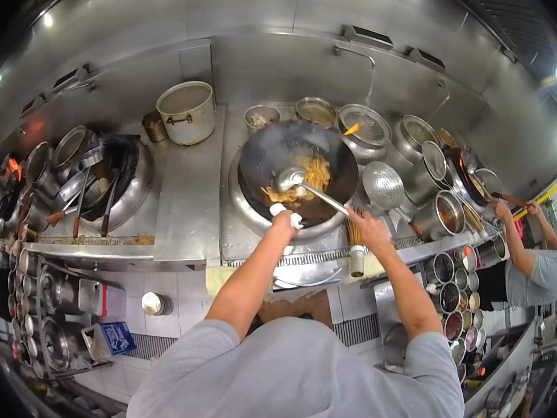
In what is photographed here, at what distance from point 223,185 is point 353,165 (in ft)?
1.841

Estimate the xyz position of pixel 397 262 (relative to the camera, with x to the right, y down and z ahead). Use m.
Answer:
(0.295, 0.133, 0.459)

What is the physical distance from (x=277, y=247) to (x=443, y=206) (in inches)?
36.67

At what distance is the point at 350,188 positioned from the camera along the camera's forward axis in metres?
0.761

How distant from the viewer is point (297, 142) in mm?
920

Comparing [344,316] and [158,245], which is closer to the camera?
[158,245]

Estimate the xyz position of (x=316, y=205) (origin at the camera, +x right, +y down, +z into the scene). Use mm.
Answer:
(144, -12, 803)

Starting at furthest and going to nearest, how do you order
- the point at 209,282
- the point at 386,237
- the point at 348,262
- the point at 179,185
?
the point at 179,185 → the point at 348,262 → the point at 209,282 → the point at 386,237

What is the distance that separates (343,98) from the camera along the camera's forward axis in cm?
110.2

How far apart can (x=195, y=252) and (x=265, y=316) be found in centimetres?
90.0

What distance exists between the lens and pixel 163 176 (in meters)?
0.933

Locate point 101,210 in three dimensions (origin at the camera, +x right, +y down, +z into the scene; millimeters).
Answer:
(-818, 5, 734)

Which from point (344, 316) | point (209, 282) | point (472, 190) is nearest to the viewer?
point (209, 282)

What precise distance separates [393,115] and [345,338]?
1876 millimetres

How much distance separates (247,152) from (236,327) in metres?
0.587

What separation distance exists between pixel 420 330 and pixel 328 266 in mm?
464

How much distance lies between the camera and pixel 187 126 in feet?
2.854

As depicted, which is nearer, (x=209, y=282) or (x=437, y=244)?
(x=209, y=282)

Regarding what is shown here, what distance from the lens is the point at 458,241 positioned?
90.4cm

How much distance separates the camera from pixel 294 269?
2.714 ft

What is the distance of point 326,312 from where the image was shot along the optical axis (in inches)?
56.05

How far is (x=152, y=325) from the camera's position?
4.244ft
